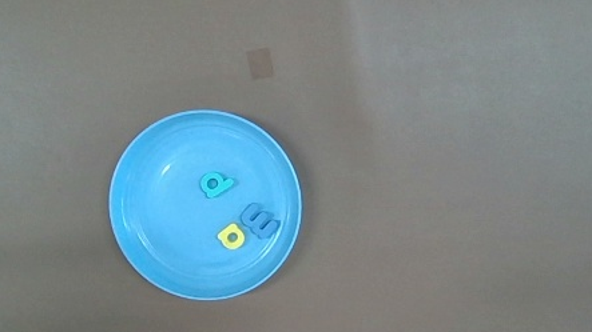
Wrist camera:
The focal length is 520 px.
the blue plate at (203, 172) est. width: 19.8 cm.
